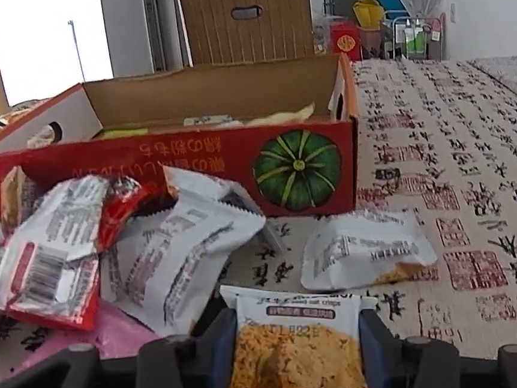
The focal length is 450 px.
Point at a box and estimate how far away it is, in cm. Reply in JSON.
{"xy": [180, 159], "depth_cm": 29.0}
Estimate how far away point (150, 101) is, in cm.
49.9
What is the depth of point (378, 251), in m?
0.235
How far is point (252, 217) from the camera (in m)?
0.232
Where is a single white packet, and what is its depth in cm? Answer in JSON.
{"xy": [367, 253], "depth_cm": 23.7}
